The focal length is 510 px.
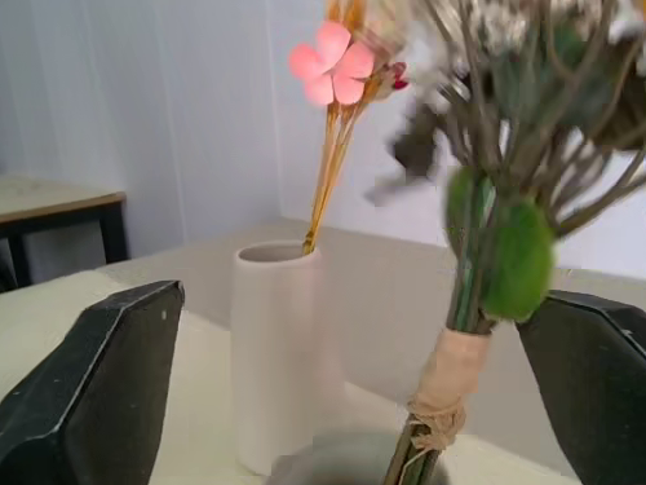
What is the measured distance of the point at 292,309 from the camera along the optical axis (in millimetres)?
299

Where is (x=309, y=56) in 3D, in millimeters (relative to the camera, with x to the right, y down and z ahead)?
(-7, -104, 286)

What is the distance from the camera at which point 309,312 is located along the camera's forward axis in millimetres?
307

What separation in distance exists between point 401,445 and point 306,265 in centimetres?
18.6

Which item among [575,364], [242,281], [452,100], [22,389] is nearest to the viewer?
[22,389]

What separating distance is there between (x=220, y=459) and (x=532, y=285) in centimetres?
30.3

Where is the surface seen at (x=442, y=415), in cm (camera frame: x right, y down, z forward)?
(3.0, 4.3, 12.6)

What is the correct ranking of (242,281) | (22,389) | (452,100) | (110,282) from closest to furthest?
(22,389) → (452,100) → (242,281) → (110,282)

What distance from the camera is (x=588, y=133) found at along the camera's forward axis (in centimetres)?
10.6

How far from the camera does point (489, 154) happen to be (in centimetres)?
10.7

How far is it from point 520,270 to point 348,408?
1.017 feet

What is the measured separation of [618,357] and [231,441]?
0.327 m

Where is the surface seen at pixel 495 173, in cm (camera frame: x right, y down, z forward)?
(3.9, -1.5, 11.7)

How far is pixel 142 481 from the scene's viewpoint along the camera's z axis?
77 mm

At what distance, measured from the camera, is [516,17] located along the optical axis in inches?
3.91

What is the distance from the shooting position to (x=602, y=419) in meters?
0.077

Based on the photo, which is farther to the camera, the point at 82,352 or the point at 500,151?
the point at 500,151

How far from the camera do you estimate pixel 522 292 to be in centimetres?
9.6

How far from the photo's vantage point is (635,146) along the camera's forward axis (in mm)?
103

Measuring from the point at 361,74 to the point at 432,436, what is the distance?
9.01 inches

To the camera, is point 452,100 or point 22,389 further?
point 452,100

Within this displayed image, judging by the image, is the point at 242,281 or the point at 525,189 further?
the point at 242,281

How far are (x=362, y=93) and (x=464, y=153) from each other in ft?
0.673
